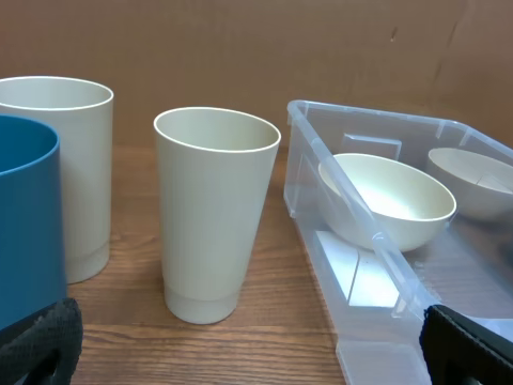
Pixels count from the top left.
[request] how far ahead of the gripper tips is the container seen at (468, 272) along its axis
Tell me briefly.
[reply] 263 mm along the approach axis.
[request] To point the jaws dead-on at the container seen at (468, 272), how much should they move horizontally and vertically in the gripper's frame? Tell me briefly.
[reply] Go 259 mm right and 197 mm down.
